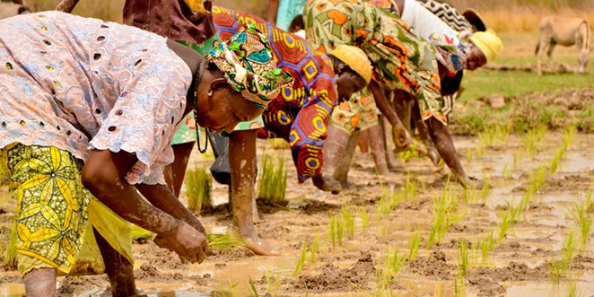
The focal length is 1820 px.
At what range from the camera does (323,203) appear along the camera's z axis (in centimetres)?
1163

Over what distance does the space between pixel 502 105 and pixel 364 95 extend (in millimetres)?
8147

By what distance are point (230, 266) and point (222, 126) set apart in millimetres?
2300

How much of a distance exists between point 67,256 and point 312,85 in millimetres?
3987

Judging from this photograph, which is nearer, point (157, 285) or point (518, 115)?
point (157, 285)

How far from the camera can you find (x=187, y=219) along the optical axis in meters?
6.42

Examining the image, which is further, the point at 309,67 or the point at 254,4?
the point at 254,4

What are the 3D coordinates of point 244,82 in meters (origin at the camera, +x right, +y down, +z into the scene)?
(-0.17, -0.21, 5.83)

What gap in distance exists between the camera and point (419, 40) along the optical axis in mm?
12325

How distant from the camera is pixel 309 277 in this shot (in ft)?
25.4

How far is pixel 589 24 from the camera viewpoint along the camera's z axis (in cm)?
2925

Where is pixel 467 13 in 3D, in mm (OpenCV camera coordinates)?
(1479, -1164, 15729)

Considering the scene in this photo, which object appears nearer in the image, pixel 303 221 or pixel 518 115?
pixel 303 221

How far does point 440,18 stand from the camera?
1424 centimetres

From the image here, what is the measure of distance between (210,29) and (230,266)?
1.13 metres

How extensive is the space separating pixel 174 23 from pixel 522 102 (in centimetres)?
1274

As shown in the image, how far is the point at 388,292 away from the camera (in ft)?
24.3

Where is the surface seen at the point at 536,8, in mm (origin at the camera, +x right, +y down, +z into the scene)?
(4054, -2373, 30828)

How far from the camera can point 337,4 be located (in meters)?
11.5

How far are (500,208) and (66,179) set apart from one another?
18.9 feet

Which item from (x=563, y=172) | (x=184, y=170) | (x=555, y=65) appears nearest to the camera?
(x=184, y=170)

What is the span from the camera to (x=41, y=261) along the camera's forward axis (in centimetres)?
560

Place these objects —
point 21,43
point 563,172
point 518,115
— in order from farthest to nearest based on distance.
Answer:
point 518,115 → point 563,172 → point 21,43
